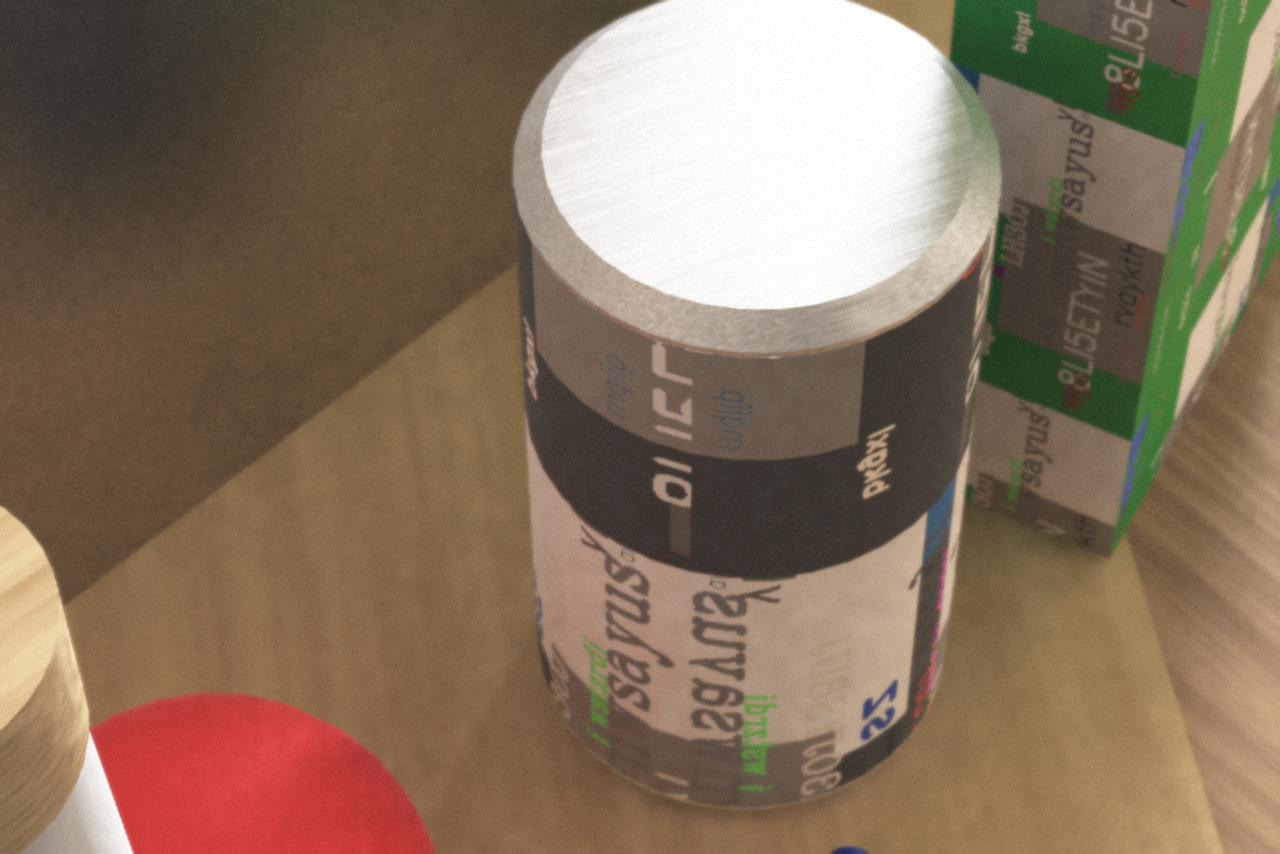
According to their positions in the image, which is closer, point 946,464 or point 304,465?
point 946,464

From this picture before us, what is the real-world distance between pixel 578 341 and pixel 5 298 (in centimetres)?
9.7

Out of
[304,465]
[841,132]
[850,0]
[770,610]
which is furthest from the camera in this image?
[850,0]

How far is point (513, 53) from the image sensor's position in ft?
1.797

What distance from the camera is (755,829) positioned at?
1.696 feet

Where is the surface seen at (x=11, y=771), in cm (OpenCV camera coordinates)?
(-5.0, 2.7, 26.1)

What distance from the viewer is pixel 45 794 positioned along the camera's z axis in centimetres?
26.8

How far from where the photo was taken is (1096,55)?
1.516ft

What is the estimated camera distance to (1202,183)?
490mm

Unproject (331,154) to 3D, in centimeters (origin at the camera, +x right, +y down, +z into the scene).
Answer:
(-4.9, -4.4, 52.5)

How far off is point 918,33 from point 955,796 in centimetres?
16.8

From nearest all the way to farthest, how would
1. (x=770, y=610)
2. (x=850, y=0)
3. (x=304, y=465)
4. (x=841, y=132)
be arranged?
1. (x=841, y=132)
2. (x=770, y=610)
3. (x=304, y=465)
4. (x=850, y=0)

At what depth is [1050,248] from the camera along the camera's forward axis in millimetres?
497

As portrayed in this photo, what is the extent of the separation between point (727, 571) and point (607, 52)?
2.94 inches

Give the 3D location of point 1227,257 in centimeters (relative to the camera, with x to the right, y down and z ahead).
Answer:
(9.6, -2.8, 53.9)

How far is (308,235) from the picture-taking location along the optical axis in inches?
21.02

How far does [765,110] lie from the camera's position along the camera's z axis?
0.444 meters

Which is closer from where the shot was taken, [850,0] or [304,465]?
[304,465]

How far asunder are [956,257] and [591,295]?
0.158 ft

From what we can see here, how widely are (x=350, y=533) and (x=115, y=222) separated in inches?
3.23

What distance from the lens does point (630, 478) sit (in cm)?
45.4

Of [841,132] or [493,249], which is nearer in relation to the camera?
[841,132]
